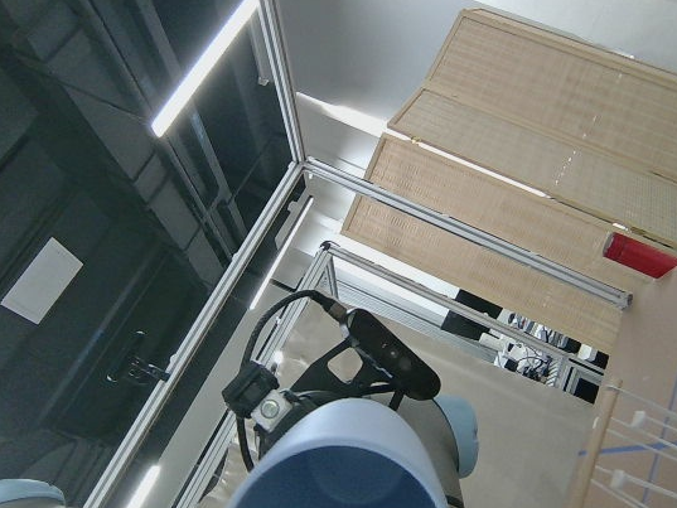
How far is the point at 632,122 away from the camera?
1.571m

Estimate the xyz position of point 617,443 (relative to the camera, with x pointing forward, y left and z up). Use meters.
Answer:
(0.771, -0.372, -0.253)

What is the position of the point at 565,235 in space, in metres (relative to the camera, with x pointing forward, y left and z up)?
(1.520, -0.602, 0.050)

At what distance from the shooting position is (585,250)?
58.59 inches

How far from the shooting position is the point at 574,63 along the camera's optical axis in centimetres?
168.7

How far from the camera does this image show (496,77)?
1760 mm

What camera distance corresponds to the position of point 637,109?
1579 millimetres

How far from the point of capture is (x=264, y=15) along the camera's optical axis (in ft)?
3.218

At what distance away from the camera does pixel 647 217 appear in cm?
145.4

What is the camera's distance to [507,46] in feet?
5.811

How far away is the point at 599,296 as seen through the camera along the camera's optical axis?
1.024 meters
